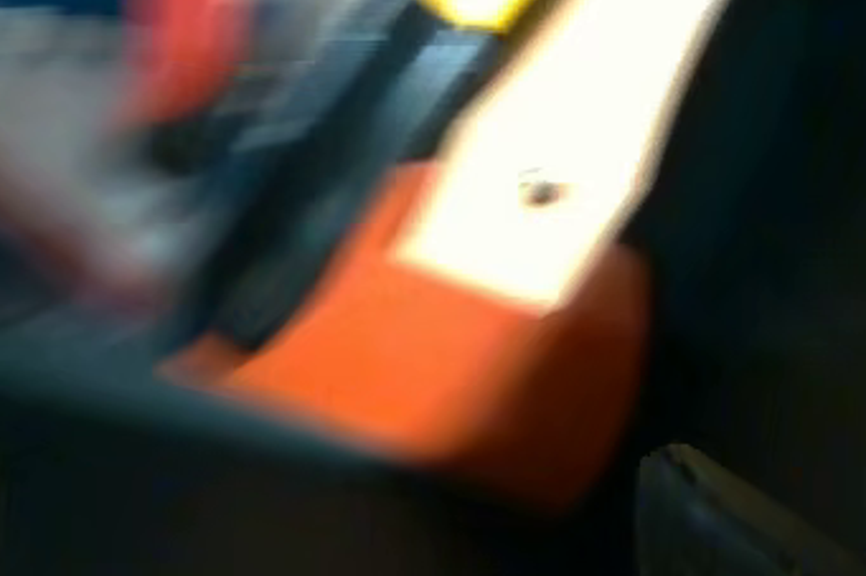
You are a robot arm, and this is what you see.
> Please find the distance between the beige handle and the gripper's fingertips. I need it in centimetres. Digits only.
7.5
